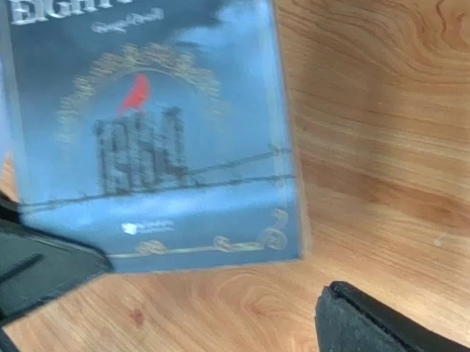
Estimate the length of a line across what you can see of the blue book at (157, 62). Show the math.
True size ≈ 14.0 cm
Opposite edges: (4, 83), (277, 46)
Size in pixels = √((277 − 4)² + (83 − 46)²) = 275 px
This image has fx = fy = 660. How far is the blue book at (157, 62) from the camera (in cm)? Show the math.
Depth = focal length × true size / size in pixels = 660 × 14.0 / 275 = 33.6 cm
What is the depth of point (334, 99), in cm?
38.6
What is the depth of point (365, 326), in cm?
11.5
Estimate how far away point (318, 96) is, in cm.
39.7
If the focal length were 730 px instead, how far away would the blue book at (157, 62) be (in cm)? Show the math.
Depth = focal length × true size / size in pixels = 730 × 14.0 / 275 = 37.2 cm
